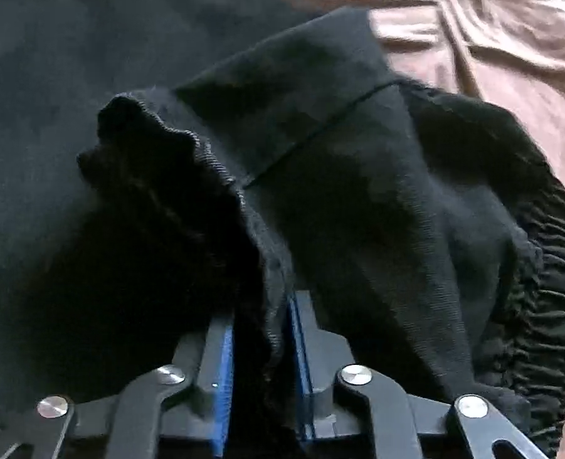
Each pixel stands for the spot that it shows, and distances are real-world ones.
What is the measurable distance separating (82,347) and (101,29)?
0.17 m

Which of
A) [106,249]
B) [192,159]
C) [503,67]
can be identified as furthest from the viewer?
[503,67]

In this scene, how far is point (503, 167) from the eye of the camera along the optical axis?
0.659 ft

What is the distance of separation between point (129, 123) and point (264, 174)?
54 mm

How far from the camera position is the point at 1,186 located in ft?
0.47

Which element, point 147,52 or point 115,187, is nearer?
point 115,187

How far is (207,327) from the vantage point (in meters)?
0.10

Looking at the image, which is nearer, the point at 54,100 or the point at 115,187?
the point at 115,187

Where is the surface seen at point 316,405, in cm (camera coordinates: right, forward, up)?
(0.7, 7.4, -3.6)

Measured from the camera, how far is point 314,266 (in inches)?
5.45

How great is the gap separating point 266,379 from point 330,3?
0.848 ft

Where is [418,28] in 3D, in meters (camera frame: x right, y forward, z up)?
(0.112, 0.270, 0.159)

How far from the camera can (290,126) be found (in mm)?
146

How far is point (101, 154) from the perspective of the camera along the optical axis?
0.11m

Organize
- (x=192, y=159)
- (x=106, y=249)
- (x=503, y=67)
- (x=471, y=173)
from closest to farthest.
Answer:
1. (x=192, y=159)
2. (x=106, y=249)
3. (x=471, y=173)
4. (x=503, y=67)

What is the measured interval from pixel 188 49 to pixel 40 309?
0.490ft

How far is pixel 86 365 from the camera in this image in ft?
0.43

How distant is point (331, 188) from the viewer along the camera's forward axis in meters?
0.14

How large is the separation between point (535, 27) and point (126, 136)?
433mm

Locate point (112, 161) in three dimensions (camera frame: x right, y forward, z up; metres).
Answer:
(-0.053, 0.111, 0.021)

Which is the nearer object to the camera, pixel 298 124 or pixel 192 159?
pixel 192 159

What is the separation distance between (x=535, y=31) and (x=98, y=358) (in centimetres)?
47.1

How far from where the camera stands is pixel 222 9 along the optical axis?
0.20 m
